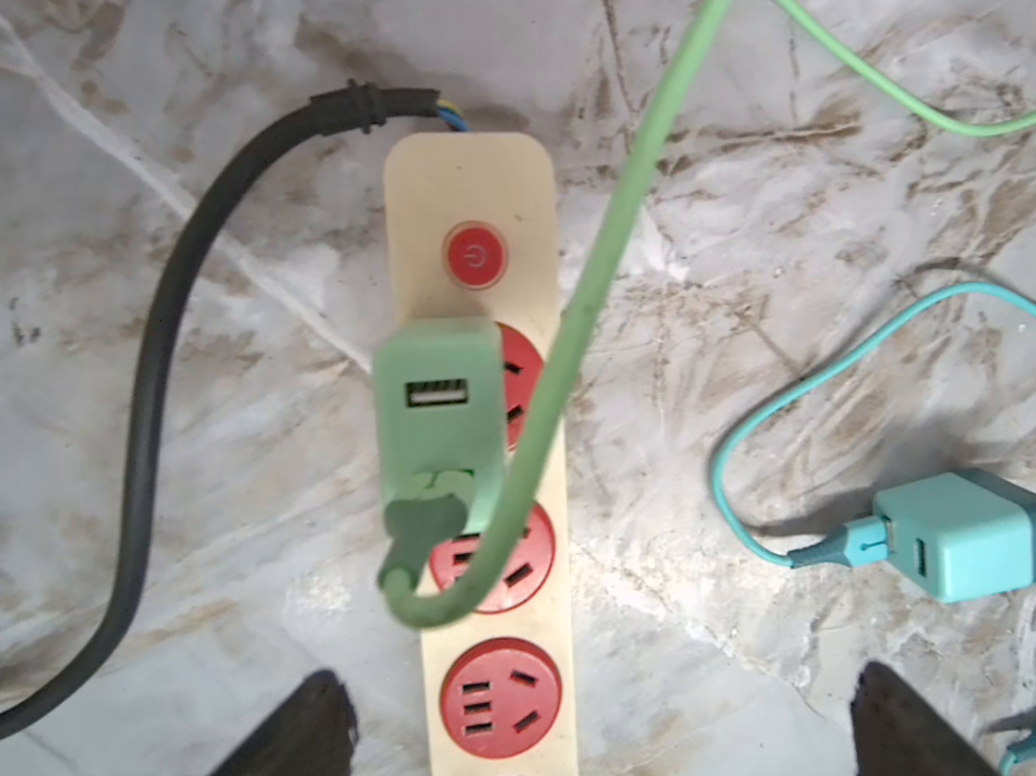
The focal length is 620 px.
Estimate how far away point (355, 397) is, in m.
0.199
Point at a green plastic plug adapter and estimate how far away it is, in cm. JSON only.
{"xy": [973, 529], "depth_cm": 20.5}
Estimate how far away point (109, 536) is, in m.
0.192
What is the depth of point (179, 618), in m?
0.199
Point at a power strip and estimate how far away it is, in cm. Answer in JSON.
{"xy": [467, 187], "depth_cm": 17.0}
